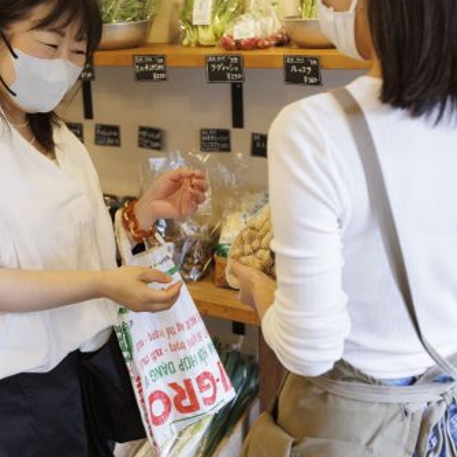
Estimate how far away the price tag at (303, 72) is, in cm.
172.2
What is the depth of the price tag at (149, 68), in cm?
197.7
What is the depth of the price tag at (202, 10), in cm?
202.3
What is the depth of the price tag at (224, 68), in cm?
184.0
